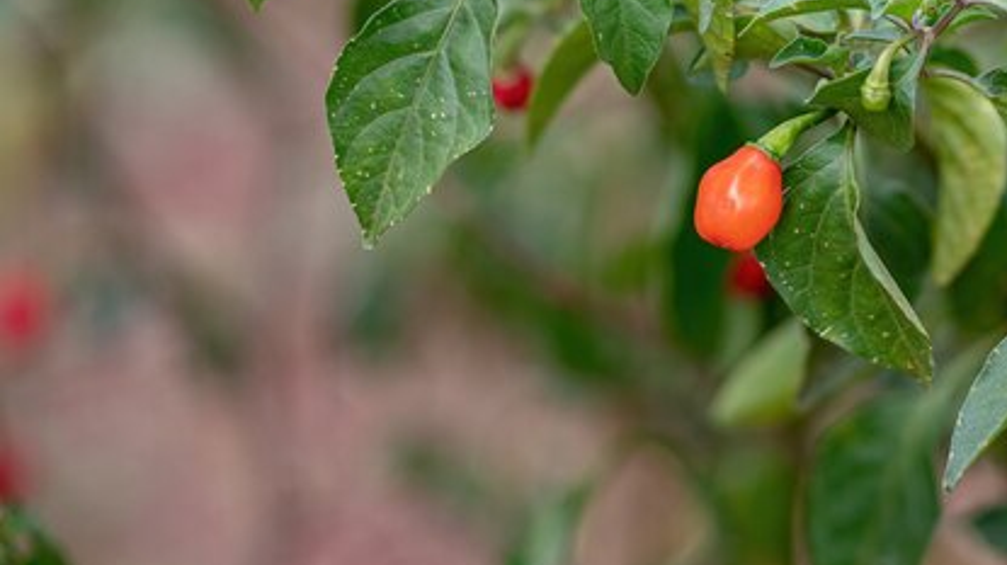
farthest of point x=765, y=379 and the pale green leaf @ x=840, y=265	point x=765, y=379
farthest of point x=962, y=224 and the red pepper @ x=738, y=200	point x=962, y=224
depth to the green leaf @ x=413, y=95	48.7 cm
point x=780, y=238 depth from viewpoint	49.5 cm
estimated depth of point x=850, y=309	49.3 cm
